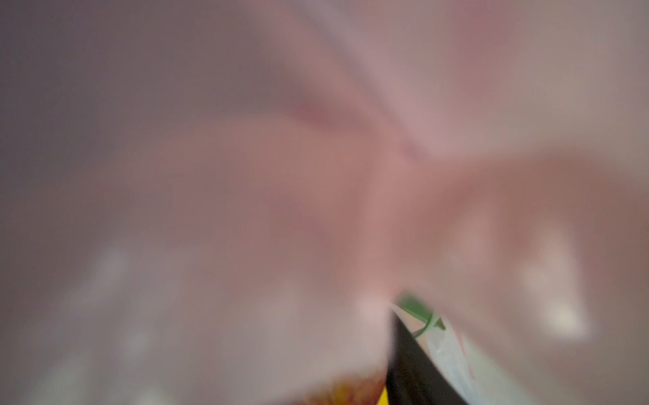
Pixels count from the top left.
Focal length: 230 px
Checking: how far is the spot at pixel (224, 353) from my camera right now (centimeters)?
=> 12.6 cm
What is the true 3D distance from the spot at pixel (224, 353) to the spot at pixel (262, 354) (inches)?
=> 1.0 in
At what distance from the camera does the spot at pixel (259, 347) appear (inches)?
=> 4.8 in
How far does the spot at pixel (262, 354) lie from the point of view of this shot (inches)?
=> 4.7 in
